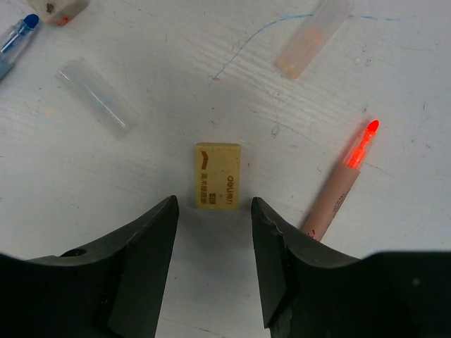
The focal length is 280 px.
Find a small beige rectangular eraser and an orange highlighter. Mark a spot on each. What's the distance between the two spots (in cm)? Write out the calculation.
Small beige rectangular eraser: at (218, 160), depth: about 13.2 cm
Orange highlighter: at (332, 196), depth: about 14.4 cm
Offset in the image plane: about 6.2 cm
Depth offset = 14.4 - 13.2 = 1.2 cm
Distance = sqrt(offset in the image plane^2 + depth offset^2) = sqrt(6.2^2 + 1.2^2) = 6.3 cm
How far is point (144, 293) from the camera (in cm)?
9.0
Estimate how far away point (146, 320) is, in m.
0.092
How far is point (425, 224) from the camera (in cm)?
15.6
